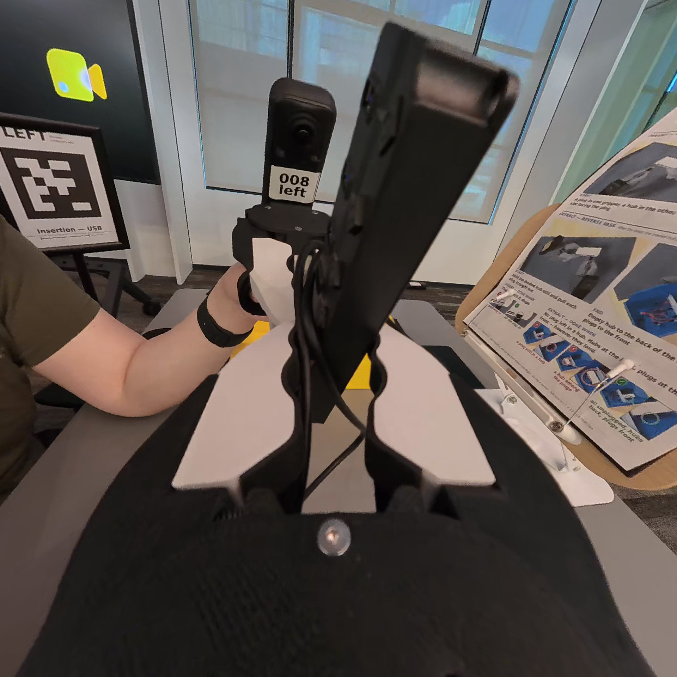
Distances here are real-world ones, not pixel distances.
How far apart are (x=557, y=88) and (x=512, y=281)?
11.581 feet

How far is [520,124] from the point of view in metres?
2.77

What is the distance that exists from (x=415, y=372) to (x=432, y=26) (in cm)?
345.7

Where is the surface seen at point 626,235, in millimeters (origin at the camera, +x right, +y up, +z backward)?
(325, 116, -320)

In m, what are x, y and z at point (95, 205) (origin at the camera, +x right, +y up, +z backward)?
(-0.673, 0.368, -0.786)

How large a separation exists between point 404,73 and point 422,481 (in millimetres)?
90

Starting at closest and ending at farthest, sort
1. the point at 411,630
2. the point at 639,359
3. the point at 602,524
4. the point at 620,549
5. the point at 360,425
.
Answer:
the point at 411,630
the point at 360,425
the point at 639,359
the point at 620,549
the point at 602,524

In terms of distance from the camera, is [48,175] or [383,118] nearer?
[383,118]

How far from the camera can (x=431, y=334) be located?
75.0cm

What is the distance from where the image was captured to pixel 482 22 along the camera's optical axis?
7.690 ft

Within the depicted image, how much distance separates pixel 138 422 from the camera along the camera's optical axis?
402 mm

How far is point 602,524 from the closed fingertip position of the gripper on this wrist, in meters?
0.47

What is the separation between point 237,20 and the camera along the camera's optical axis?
211.6 cm

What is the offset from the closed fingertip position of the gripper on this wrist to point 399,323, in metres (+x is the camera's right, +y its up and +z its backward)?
(0.168, 0.034, -0.635)

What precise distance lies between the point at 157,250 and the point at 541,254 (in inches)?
114.06

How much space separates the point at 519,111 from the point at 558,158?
58.7 cm

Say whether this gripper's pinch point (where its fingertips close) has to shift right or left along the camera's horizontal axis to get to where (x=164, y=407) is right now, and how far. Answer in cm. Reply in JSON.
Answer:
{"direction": "left", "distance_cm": 24.2}

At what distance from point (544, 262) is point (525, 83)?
345.1 centimetres

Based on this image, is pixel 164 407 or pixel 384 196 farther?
pixel 164 407

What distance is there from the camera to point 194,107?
7.432 feet

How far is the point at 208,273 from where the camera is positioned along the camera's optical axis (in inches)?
110.71

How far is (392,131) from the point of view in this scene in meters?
0.07

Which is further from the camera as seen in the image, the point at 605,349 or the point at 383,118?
the point at 605,349

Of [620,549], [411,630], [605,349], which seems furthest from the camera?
[620,549]

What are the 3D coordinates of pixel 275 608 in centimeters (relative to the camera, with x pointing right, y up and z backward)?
(-0.9, -4.0, -4.2)

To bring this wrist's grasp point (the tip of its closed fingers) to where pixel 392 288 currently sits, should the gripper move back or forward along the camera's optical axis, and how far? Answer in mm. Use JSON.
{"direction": "back", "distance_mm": 53}

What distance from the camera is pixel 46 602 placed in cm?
24.1
